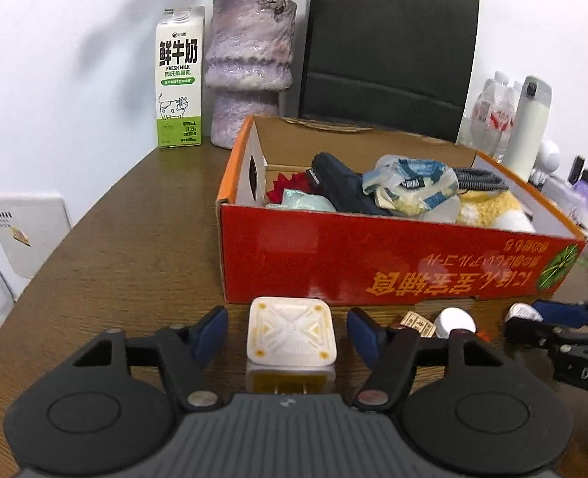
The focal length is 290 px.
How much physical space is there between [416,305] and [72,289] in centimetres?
24.9

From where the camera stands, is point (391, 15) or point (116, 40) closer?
point (391, 15)

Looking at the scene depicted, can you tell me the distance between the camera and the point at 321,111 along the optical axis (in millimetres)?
392

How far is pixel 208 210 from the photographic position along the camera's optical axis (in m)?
0.27

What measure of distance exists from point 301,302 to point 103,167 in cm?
60.9

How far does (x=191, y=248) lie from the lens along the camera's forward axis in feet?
0.72

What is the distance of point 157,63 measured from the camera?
340 mm

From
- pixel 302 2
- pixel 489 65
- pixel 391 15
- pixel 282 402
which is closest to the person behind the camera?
pixel 282 402

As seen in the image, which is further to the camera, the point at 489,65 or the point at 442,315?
the point at 489,65

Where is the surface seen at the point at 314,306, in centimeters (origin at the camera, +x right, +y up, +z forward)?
(1.0, -3.3, 13.9)

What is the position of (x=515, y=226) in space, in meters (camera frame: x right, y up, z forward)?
(0.208, 0.012, 0.216)

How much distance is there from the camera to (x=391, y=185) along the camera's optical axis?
0.568 ft

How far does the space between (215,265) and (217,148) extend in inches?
10.70

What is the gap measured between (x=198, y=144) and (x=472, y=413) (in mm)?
469

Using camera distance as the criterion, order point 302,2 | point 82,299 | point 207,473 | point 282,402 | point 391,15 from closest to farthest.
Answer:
1. point 207,473
2. point 282,402
3. point 82,299
4. point 391,15
5. point 302,2

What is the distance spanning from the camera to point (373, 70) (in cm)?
36.0

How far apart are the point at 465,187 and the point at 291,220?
0.20 metres

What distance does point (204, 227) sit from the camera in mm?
247

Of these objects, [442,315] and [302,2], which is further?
[302,2]

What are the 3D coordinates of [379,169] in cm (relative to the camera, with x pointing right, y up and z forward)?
(5.7, 4.6, 18.5)

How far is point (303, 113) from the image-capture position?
392mm

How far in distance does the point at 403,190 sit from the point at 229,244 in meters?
0.11

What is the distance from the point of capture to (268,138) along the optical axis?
33.5 centimetres
